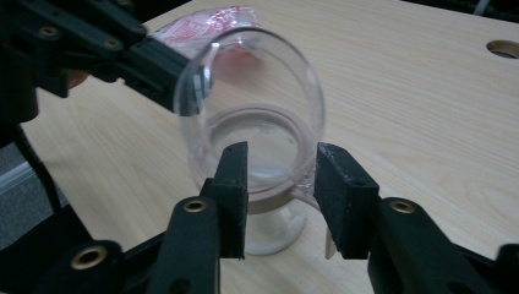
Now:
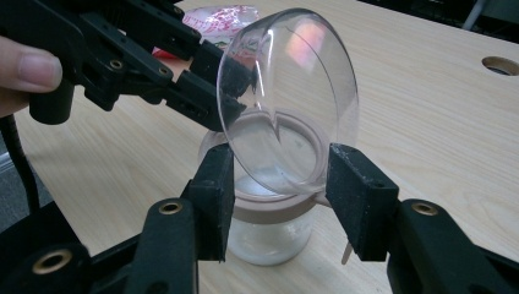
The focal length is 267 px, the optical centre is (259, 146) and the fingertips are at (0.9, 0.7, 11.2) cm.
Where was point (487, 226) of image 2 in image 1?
[487, 213]
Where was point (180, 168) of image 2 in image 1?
[184, 167]
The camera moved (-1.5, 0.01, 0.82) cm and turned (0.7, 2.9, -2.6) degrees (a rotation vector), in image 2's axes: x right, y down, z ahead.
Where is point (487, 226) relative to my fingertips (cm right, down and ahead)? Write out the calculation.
Match in image 1: (487, 213)
Lens distortion: small
Corrected for the turn = (487, 213) rotated by (-0.7, -2.9, 2.6) degrees = (462, 223)
Shift in x = 462 − 487 = -25 px
Pixels from centre = 462 − 259 = 203 px
Depth = (focal length × move right − pixels from centre × move ahead) ÷ shift = (267 × (-1.5) − 203 × 0.82) ÷ (-25) = (-400.5 − 166.46) ÷ (-25) = -566.96 ÷ (-25) = 22.7 cm
Right of the camera ≈ 19.7 cm
Down from the camera ≈ 6.8 cm
Offset = (right, down, depth) − fingertips = (19.7, 6.8, 22.7) − (0.9, 0.7, 11.2) = (18.8, 6.1, 11.5) cm
Between the fingers? no
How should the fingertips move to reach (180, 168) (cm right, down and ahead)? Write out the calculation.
Match in image 1: (184, 167)
Lens distortion: small
Corrected for the turn = (184, 167) rotated by (-0.7, -2.9, 2.6) degrees = (168, 167)
Shift in x = 168 − 180 = -12 px
Pixels from centre = 168 − 259 = -91 px
Depth = (focal length × move right − pixels from centre × move ahead) ÷ shift = (267 × (-1.5) − (-91) × 0.82) ÷ (-12) = (-400.5 − (-74.62)) ÷ (-12) = -325.88 ÷ (-12) = 27.2 cm
Right of the camera = (x − centre x) × depth ÷ focal length = (180 − 259) × 27.2 ÷ 267 = -8.0 cm
Down from the camera = (y − centre y) × depth ÷ focal length = (168 − 146) × 27.2 ÷ 267 = 2.2 cm
Offset = (right, down, depth) − fingertips = (-8.0, 2.2, 27.2) − (0.9, 0.7, 11.2) = (-8.9, 1.5, 16.0) cm
Between the fingers? no
